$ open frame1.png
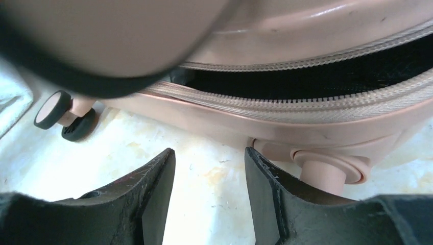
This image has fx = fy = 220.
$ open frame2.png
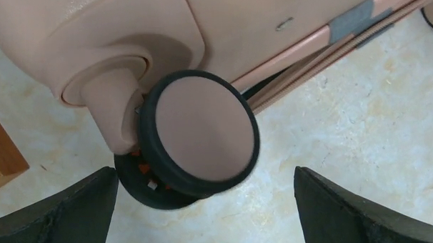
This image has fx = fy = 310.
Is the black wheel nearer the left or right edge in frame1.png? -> Left
